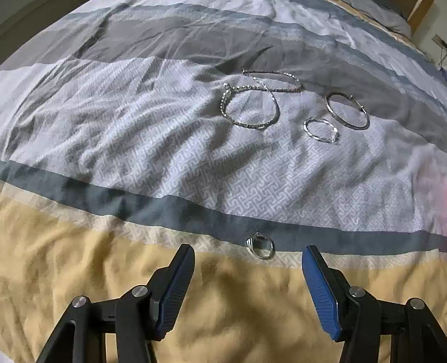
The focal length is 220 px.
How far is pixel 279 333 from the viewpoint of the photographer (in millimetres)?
116

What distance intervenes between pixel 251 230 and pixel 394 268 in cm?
14.5

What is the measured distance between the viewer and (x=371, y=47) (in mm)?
438

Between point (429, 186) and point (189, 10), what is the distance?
53.3 centimetres

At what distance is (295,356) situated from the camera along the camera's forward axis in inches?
4.23

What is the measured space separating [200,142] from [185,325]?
140 millimetres

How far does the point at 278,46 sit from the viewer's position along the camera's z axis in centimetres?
29.9

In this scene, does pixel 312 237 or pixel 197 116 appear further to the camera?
pixel 197 116

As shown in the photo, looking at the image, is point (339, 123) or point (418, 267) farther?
point (339, 123)

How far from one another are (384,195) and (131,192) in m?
0.243

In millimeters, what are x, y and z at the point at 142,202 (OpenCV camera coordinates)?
(-61, 15, 156)

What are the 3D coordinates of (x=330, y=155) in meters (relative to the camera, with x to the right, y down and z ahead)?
(0.107, -0.028, 0.199)

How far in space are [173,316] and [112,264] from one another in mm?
85

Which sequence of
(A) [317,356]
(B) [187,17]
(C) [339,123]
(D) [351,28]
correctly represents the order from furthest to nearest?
(D) [351,28] > (B) [187,17] > (C) [339,123] > (A) [317,356]

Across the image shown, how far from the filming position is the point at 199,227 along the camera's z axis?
0.155 metres

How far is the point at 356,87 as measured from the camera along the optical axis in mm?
279

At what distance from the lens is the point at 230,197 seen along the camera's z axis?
0.170 metres

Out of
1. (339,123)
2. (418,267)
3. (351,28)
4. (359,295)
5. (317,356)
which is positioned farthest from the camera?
(351,28)

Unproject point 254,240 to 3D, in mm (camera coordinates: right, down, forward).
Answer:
(23, 44, 159)

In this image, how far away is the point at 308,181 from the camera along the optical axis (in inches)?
7.18

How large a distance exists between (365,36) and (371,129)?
1.886 ft

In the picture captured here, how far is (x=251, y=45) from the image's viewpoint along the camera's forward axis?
0.288 metres
